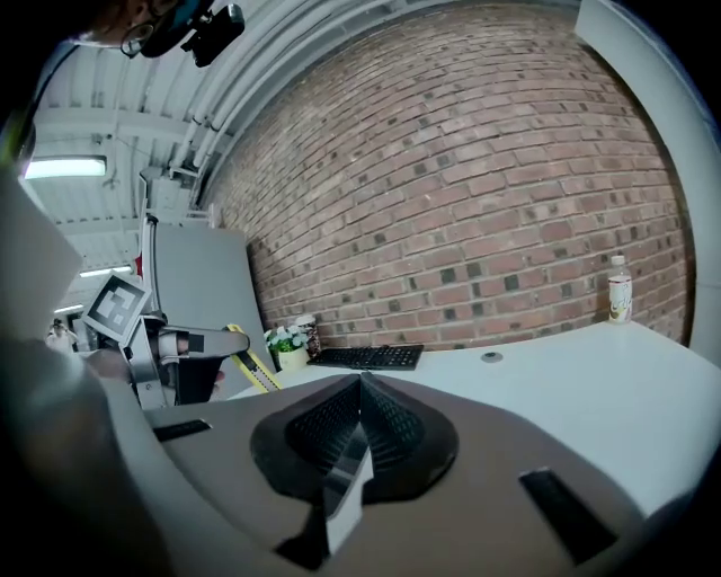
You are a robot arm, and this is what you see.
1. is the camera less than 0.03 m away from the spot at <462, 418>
No
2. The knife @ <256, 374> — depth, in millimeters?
I'd estimate 179 mm.
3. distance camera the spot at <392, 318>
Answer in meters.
Close to 0.579 m.
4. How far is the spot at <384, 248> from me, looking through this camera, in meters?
The depth is 0.556 m.
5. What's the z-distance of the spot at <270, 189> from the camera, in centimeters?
Depth: 79.9 cm.
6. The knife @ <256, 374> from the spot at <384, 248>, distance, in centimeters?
Around 49.4 cm, point to point.
